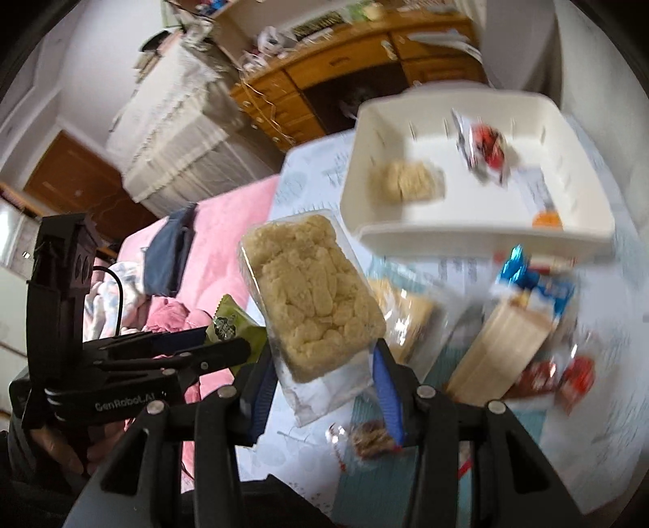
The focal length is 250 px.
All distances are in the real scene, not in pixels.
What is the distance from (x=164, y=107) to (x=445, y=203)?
5.383 ft

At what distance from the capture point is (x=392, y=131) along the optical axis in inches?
14.03

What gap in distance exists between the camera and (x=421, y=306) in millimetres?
246

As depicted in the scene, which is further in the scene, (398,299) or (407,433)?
(398,299)

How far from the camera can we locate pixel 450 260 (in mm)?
268

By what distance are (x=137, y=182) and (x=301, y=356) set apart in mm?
2321

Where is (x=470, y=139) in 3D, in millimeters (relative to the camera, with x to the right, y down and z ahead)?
(190, -184, 248)

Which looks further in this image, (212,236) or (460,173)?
(212,236)

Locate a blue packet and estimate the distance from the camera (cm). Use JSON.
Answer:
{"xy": [531, 284], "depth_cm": 15.8}

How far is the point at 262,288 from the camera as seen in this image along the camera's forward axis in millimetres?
110

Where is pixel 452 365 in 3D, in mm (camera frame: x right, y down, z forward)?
(136, 92, 230)

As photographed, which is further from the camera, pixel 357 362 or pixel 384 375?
pixel 357 362

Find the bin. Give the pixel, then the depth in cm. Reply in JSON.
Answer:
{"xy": [487, 235], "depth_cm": 19.2}

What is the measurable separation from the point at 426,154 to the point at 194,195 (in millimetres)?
1764

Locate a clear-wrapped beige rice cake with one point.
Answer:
(314,298)

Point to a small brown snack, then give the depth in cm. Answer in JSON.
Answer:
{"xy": [371, 439], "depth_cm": 21.3}

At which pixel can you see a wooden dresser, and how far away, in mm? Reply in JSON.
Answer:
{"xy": [325, 93], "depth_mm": 1110}

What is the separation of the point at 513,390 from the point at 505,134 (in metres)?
0.374

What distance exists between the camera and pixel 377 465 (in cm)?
22.2

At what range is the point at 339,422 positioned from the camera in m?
0.263

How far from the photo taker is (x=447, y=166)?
31.3cm

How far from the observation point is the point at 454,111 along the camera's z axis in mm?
250
